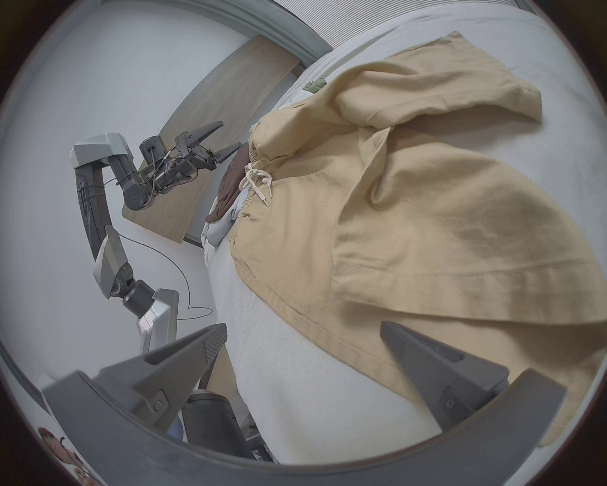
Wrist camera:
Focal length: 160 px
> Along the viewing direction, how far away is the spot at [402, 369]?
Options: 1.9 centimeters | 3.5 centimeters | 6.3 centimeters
6.3 centimeters
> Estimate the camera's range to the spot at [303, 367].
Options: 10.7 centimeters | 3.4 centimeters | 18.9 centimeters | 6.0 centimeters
10.7 centimeters
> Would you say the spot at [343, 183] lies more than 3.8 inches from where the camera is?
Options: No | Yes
Yes
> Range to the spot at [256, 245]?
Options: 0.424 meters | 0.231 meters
0.231 meters
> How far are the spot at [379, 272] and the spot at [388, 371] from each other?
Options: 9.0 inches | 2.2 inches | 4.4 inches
2.2 inches
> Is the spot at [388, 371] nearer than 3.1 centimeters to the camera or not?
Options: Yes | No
No
